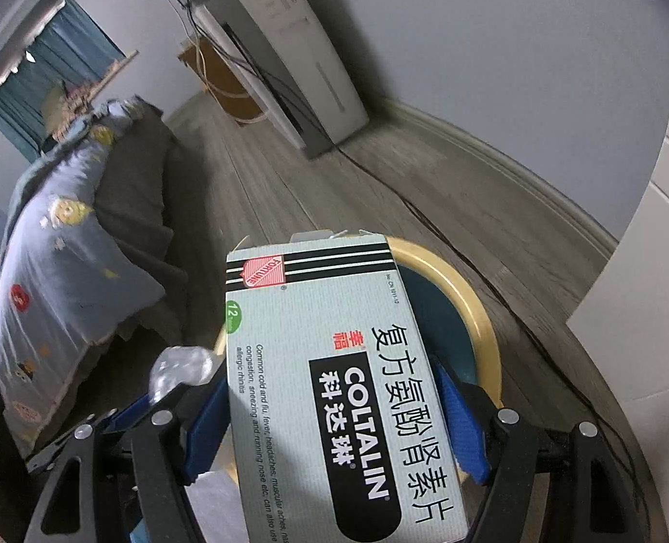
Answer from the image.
Tell me the distance from the viewpoint to pixel (409,346). (in centimeters)
=> 9.9
From where the camera sits, does the pale green Coltalin medicine box seen at (339,378) lie nearer than the bag seen at (179,366)? Reply YES or NO.
=> YES
which of pixel (428,482) and pixel (531,168) does the camera see from farther away
=> pixel (531,168)
